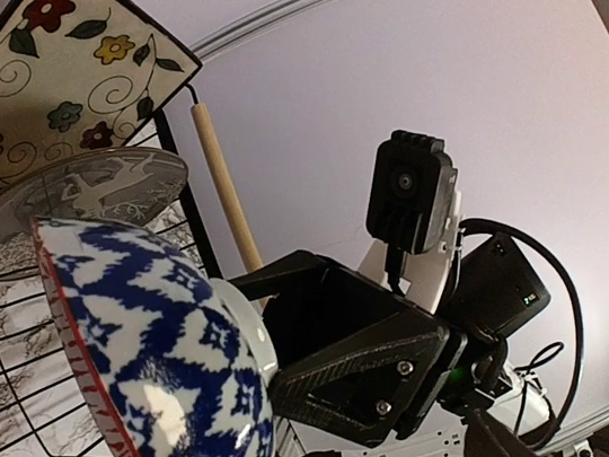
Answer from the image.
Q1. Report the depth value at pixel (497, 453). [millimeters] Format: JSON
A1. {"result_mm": 63}

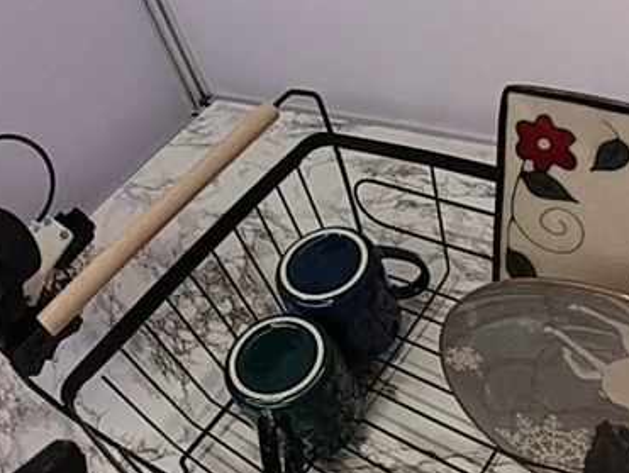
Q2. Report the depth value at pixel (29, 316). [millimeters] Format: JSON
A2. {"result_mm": 451}

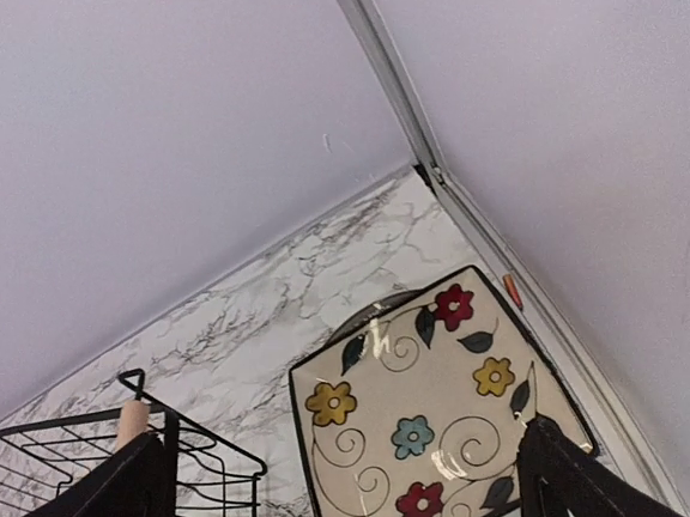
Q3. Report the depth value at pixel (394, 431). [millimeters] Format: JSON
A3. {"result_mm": 313}

